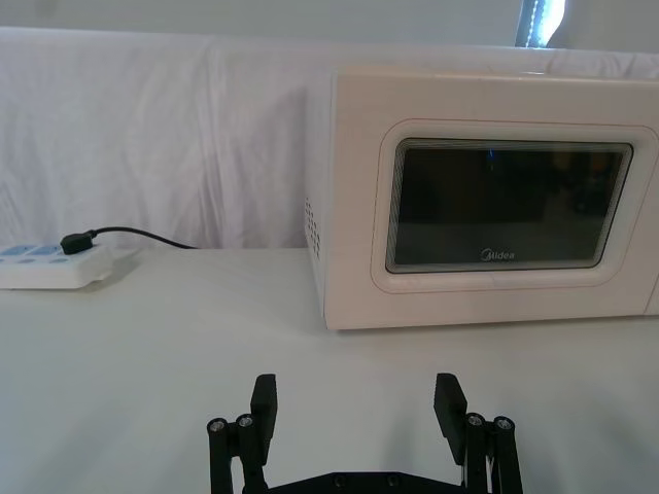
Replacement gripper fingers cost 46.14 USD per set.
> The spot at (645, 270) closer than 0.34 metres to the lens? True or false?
false
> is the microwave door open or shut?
shut
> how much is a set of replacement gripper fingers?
46.14 USD
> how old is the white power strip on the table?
Can't tell its age from the photo.
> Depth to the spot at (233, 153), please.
0.638 metres
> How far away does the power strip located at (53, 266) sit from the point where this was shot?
0.476 metres
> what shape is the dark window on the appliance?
rounded rectangle
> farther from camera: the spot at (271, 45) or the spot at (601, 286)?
the spot at (271, 45)
